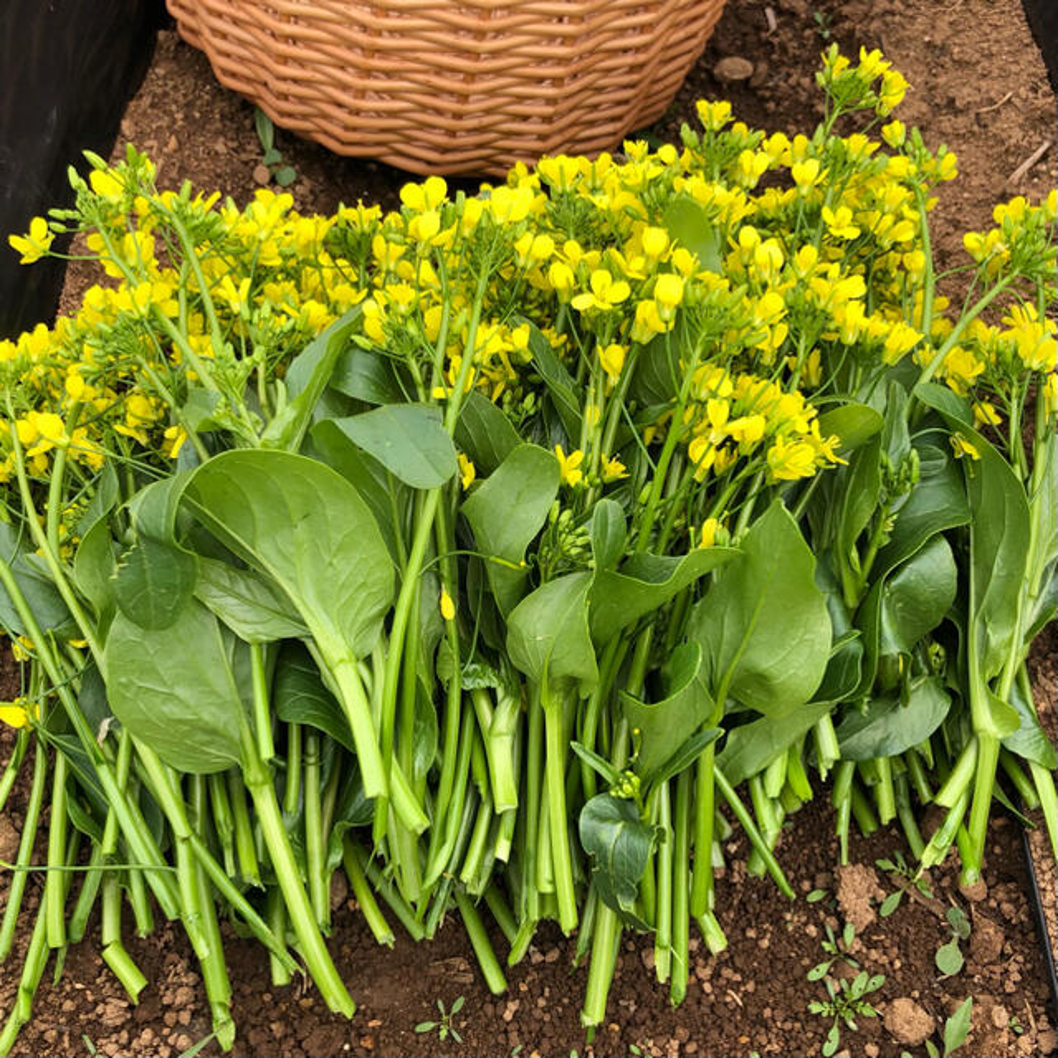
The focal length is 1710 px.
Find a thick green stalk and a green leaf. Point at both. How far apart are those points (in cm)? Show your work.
Thick green stalk: at (293, 880), depth ≈ 59.5 cm
Green leaf: at (766, 620), depth ≈ 59.6 cm
Offset in the image plane ≈ 18.8 cm
Depth offset = 59.6 − 59.5 = 0.1 cm
Total distance = √(offset in the image plane² + depth offset²) = √(18.8² + 0.1²) = 18.8 cm
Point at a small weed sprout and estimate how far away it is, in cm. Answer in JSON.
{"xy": [847, 1005], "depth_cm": 63.8}
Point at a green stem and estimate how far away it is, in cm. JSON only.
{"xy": [557, 800], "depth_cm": 60.6}
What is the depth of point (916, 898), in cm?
66.5
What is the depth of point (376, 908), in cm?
63.8
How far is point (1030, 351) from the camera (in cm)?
64.2
